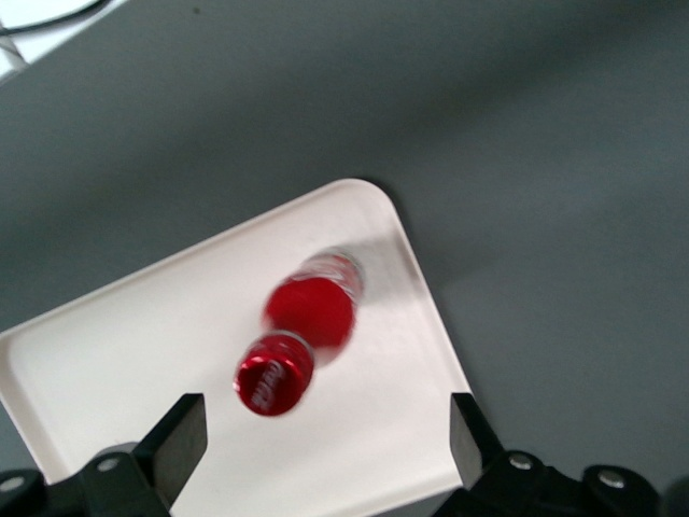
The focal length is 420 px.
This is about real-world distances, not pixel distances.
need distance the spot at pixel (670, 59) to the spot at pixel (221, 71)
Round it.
0.33 m.
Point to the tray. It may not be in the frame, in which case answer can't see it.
(130, 357)
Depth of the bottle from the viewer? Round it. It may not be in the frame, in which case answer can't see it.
0.17 m.
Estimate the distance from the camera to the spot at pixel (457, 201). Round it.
0.32 m.
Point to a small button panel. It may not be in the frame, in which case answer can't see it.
can't see it
